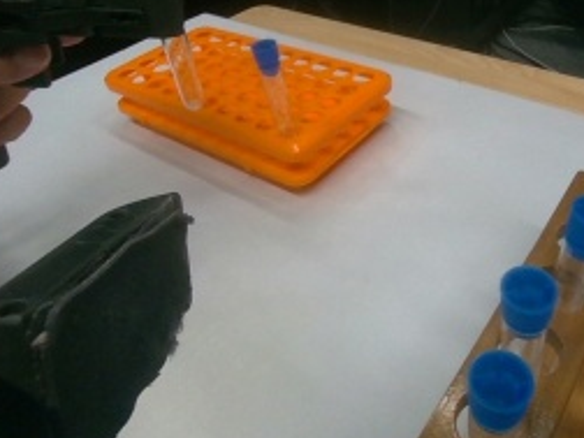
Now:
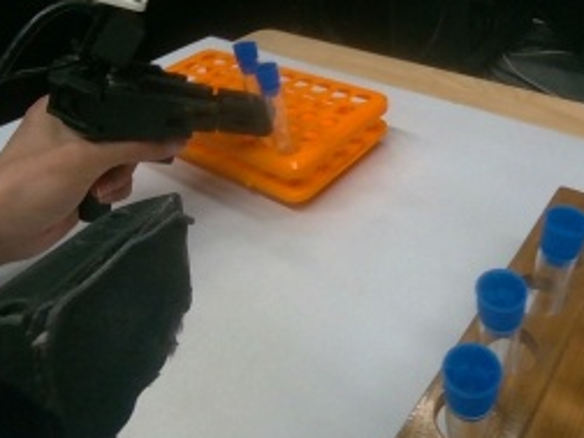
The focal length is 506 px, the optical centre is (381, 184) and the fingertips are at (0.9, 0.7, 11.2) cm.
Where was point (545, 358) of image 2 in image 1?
[571, 357]
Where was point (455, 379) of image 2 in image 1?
[483, 390]
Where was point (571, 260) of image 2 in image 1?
out of view
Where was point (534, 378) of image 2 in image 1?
[559, 381]
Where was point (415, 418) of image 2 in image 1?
[437, 423]
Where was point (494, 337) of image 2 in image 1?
[518, 337]
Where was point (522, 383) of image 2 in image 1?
[548, 386]
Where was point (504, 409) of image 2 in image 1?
[530, 415]
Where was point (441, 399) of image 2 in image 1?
[462, 402]
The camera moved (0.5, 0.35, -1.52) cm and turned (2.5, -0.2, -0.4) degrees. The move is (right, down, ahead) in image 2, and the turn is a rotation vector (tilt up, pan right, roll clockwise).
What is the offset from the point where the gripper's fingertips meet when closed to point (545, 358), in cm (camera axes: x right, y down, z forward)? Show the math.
In image 1: (571, 357)
Lens distortion: small
Without the rotation = (571, 357) rotated by (-2.5, 0.2, 0.4) degrees = (575, 384)
Parallax in x = 575 - 545 = 30 px
Pixels from centre = 575 - 381 = 194 px
Depth = (focal length * move right - pixels from centre * move ahead) / parallax = (506 * 0.5 - 194 * (-1.52)) / 30 = (253 - (-294.88)) / 30 = 547.88 / 30 = 18.3 cm
Right of the camera = (x - centre x) * depth / focal length = (545 - 381) * 18.3 / 506 = 5.9 cm
Down from the camera = (y - centre y) * depth / focal length = (358 - 184) * 18.3 / 506 = 6.3 cm
From the fingertips = (right, down, depth) - fingertips = (5.9, 6.3, 18.3) - (0.9, 0.7, 11.2) = (5.0, 5.6, 7.1) cm
Between the fingers? no
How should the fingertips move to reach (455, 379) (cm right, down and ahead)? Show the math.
In image 1: (483, 390)
Lens distortion: small
Without the rotation = (483, 390) rotated by (-2.5, 0.2, 0.4) degrees = (485, 417)
Parallax in y = 417 - 379 = 38 px
Pixels from centre = 417 - 184 = 233 px
Depth = (focal length * move down - pixels from centre * move ahead) / parallax = (506 * 0.35 - 233 * (-1.52)) / 38 = (177.1 - (-354.16)) / 38 = 531.26 / 38 = 14.0 cm
Right of the camera = (x - centre x) * depth / focal length = (455 - 381) * 14.0 / 506 = 2.0 cm
Down from the camera = (y - centre y) * depth / focal length = (379 - 184) * 14.0 / 506 = 5.4 cm
From the fingertips = (right, down, depth) - fingertips = (2.0, 5.4, 14.0) - (0.9, 0.7, 11.2) = (1.1, 4.7, 2.8) cm
Between the fingers? no
